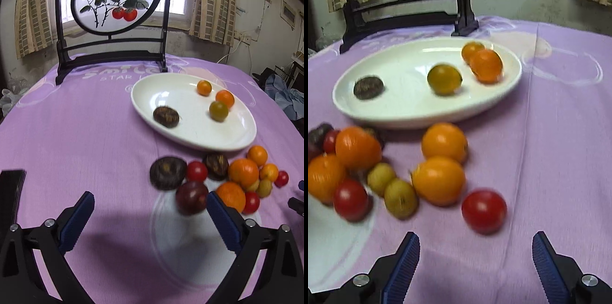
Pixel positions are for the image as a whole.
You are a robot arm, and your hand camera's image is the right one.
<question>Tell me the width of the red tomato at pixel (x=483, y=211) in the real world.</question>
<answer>32 mm</answer>
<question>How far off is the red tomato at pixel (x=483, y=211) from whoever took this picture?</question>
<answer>144 mm</answer>
